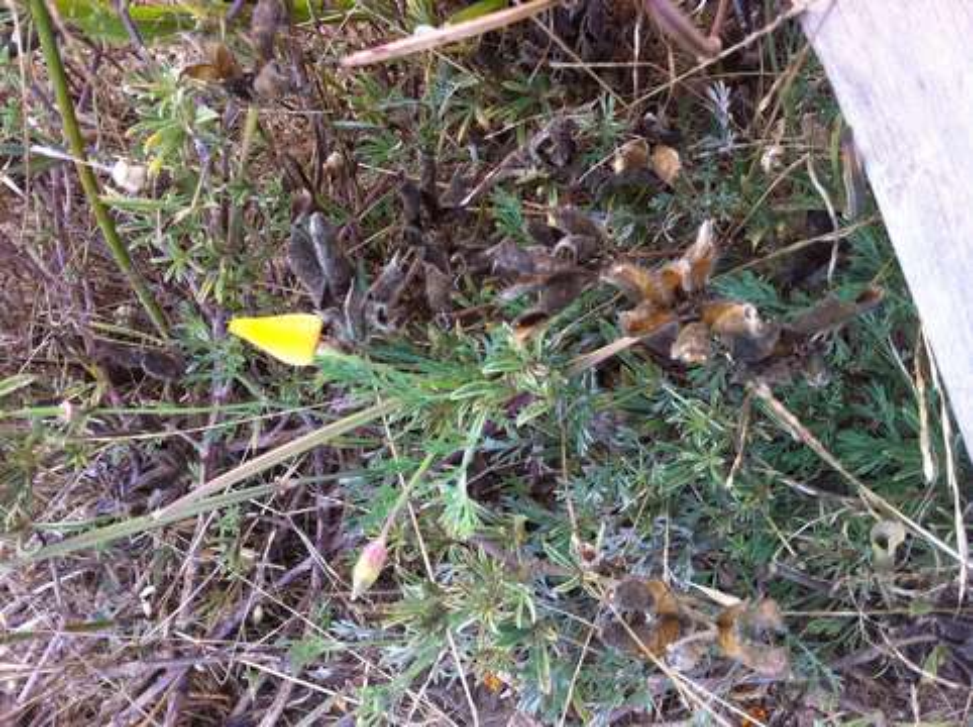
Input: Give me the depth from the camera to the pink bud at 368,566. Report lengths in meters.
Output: About 0.584 m.
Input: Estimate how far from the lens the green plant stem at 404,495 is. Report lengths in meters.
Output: About 0.588 m.
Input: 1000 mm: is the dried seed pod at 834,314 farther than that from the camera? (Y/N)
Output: N.
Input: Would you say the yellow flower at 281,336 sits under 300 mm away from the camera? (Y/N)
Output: N.
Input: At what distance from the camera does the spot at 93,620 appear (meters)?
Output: About 0.742 m.
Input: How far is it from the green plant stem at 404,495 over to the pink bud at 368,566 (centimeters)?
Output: About 2.8 cm.
